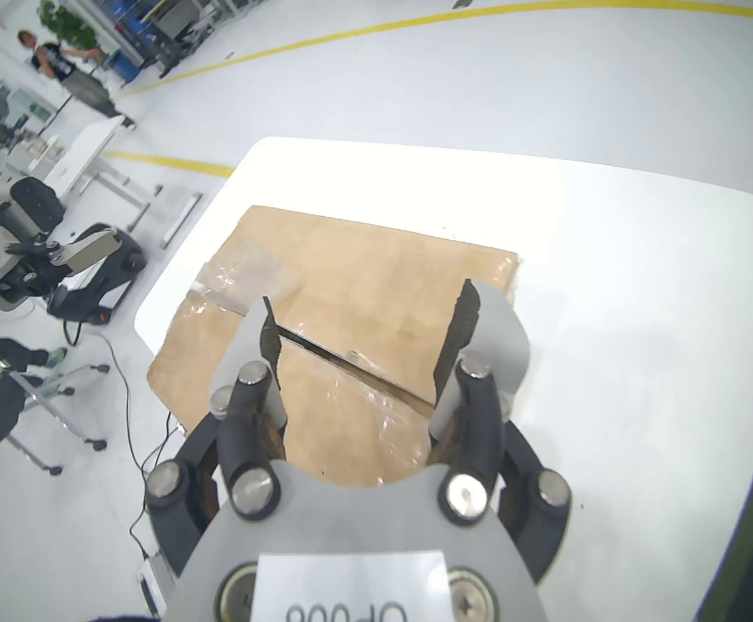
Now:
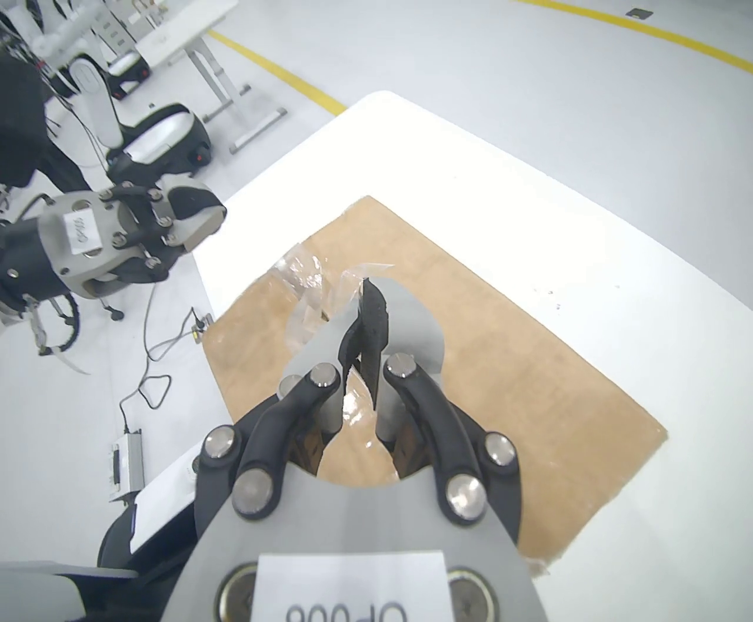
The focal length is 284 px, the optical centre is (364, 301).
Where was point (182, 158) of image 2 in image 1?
[116, 270]
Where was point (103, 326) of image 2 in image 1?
[89, 462]
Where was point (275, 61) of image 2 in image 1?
[177, 156]
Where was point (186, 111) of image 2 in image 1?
[107, 227]
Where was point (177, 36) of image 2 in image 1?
[76, 164]
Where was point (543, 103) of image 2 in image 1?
[416, 105]
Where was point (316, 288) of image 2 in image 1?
[229, 289]
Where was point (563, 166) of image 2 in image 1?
[451, 146]
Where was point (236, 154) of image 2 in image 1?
[168, 247]
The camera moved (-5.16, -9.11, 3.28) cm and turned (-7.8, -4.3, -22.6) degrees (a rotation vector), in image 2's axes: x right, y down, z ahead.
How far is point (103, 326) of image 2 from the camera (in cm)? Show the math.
In image 1: (89, 462)
Lens distortion: too large to triangulate
Estimated depth ≈ 159.5 cm
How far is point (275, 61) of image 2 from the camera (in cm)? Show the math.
In image 1: (177, 156)
Lens distortion: too large to triangulate
Estimated depth ≈ 230.9 cm
